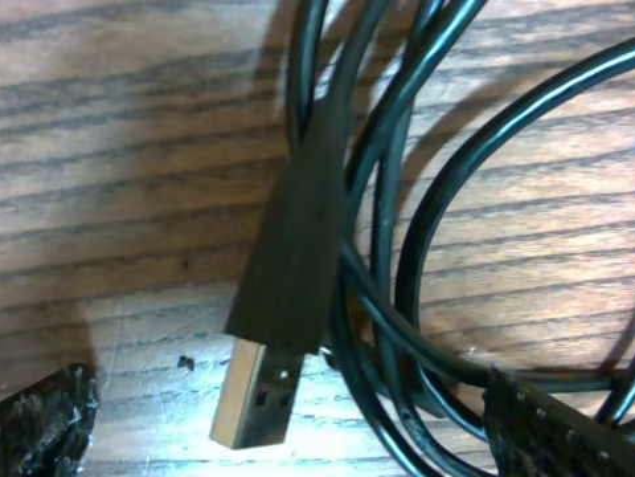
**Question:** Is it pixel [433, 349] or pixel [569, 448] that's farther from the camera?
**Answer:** pixel [433, 349]

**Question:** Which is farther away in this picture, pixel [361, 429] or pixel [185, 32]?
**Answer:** pixel [361, 429]

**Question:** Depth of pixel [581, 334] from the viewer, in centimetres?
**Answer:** 11.4

